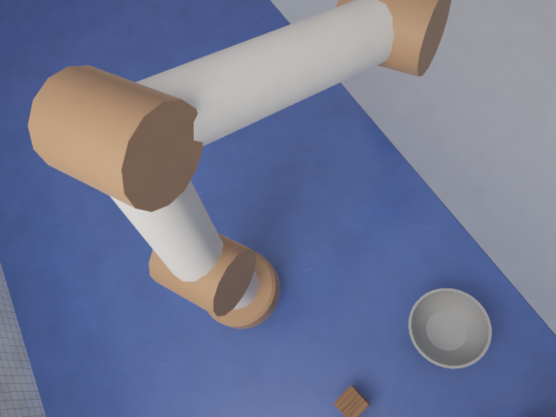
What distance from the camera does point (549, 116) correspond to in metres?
1.341

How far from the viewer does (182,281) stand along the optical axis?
0.493 m

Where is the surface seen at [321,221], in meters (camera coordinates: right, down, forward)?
(0.064, 0.020, 0.674)

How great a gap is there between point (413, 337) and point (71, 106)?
447mm

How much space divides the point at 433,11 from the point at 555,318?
1.040 meters

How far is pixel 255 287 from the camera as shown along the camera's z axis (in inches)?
24.20

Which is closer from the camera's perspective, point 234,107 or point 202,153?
point 234,107

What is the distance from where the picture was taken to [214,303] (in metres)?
0.483

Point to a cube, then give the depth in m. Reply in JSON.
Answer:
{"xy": [352, 402], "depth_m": 0.553}

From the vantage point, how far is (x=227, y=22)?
855mm

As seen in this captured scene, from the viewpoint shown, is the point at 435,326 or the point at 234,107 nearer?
the point at 234,107

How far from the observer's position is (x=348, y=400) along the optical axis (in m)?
0.555

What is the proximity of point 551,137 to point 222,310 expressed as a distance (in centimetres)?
120.8

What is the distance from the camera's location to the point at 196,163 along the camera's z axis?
357 millimetres

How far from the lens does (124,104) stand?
11.66 inches

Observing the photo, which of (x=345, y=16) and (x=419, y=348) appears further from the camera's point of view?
(x=419, y=348)

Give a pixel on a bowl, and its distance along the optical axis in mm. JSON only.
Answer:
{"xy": [450, 328], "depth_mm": 579}

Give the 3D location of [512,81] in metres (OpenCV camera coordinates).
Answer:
(0.713, -0.388, 1.408)

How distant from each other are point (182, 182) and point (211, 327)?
363 millimetres
